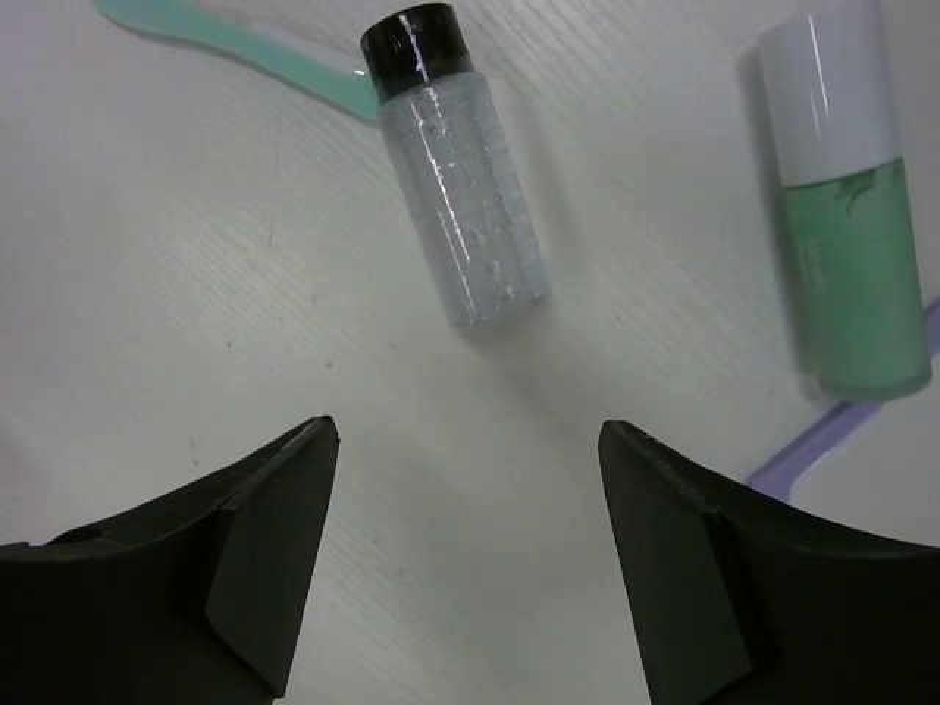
If my eyes are on the vial at [445, 140] and I'm where the camera is, should I glance right or left to spot the thin purple stick at [787, 466]?
Right
If the vial at [445, 140] were stacked directly on top of the thin purple stick at [787, 466], which way would the vial at [445, 140] have to shift sideways in the image: left or right?
Right
In a coordinate system for this image where y increases upward, would the green tube at [849, 221] get a higher y value than the thin purple stick at [787, 466]?
Yes
If you index the photo as a matrix with rows counted from the top, does the thin purple stick at [787, 466] sit in an earlier row than the green tube at [849, 221]?
No
Without any mirroring error, which side of the gripper does the green tube at [849, 221] show up on in the camera image, left or right?
Right
